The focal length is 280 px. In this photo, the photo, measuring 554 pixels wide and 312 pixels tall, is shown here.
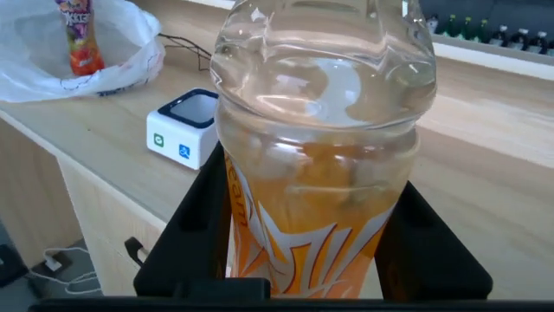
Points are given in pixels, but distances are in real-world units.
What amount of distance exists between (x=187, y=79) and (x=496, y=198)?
2.119 feet

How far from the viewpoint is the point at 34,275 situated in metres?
1.250

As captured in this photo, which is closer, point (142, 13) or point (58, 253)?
point (142, 13)

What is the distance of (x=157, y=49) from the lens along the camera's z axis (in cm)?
59.9

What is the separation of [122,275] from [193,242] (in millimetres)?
501

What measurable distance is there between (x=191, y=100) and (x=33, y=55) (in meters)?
0.472

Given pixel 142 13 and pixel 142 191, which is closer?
pixel 142 191

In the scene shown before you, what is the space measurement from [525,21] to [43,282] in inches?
102.83

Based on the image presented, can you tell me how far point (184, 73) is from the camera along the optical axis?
712 mm

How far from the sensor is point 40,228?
3.931ft

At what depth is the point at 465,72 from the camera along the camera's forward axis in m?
0.508

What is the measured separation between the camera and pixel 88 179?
1.194ft

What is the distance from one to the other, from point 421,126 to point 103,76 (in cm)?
63.3

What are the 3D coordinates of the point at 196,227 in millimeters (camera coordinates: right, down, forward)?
(-23, 21, 82)

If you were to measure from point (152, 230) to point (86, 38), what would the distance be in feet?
1.649

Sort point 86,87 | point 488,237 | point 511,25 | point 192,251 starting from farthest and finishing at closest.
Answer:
point 511,25, point 86,87, point 488,237, point 192,251

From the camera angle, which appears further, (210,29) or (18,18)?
(210,29)

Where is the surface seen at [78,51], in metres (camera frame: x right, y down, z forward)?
(-0.422, -0.221, 0.598)

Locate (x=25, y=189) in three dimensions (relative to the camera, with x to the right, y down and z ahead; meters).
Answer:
(-0.981, 0.133, 1.099)

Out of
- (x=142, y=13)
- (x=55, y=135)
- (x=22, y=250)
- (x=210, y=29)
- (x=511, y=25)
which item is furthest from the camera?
(x=511, y=25)

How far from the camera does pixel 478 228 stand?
0.351 metres

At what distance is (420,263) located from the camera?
7.0cm

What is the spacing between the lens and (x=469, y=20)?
1592 mm
